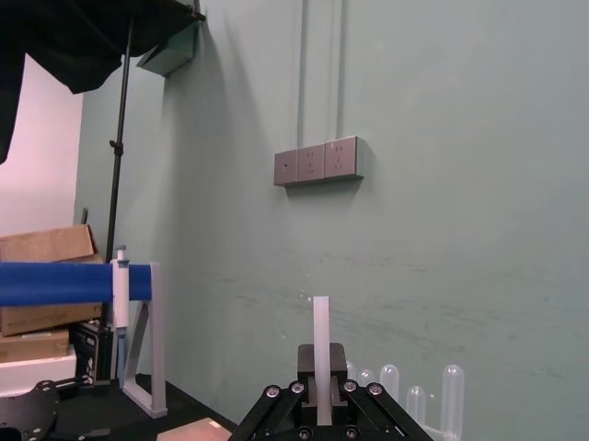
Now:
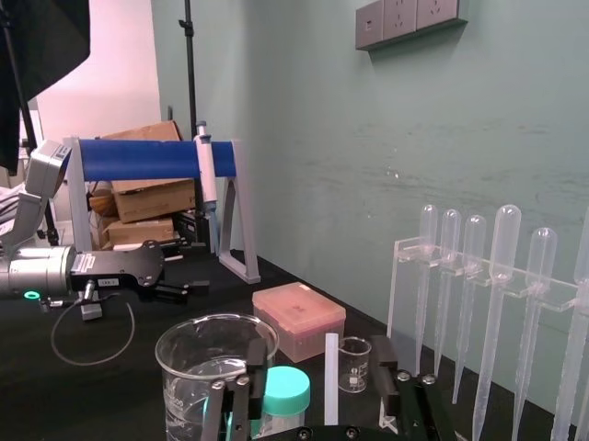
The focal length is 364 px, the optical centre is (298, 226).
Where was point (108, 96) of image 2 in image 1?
[15, 192]
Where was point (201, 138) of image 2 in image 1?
[118, 262]
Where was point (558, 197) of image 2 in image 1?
[442, 327]
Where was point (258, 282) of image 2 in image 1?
[164, 416]
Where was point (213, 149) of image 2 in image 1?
[130, 273]
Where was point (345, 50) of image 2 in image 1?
[265, 184]
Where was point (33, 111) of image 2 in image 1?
out of view
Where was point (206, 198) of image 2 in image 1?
[116, 324]
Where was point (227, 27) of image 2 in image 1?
[157, 146]
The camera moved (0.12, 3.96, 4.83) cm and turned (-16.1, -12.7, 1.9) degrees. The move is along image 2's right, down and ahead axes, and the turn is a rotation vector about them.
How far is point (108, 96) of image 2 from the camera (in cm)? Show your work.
In image 1: (15, 192)
Lens distortion: small
Corrected for the turn = (15, 192) rotated by (16.1, 12.7, -1.9) degrees = (113, 103)
Shift in y = 103 − 96 = 7 px, too small to triangulate
Estimated depth ≈ 238.6 cm
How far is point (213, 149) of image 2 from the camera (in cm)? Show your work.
In image 1: (130, 273)
Lens distortion: small
Corrected for the turn = (130, 273) rotated by (16.1, 12.7, -1.9) degrees = (220, 174)
Shift in y = 174 − 149 = 25 px
Pixels from centre = 174 − 226 = -52 px
Depth = (focal length × move down − pixels from centre × move ahead) / shift = (364 × 3.96 − (-52) × 4.83) / 25 = (1441.44 − (-251.16)) / 25 = 1692.6 / 25 = 67.7 cm
